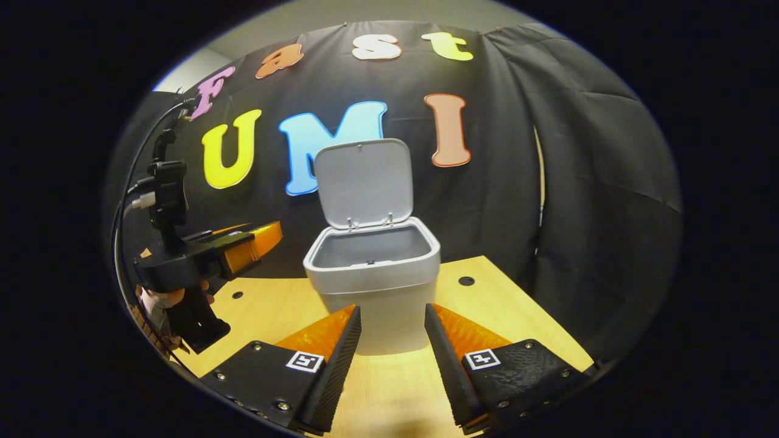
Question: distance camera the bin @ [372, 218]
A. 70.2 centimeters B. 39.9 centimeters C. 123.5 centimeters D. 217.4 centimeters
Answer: B

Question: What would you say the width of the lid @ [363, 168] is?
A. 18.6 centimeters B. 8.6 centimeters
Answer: A

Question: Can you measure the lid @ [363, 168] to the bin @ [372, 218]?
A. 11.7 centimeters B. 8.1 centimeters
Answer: A

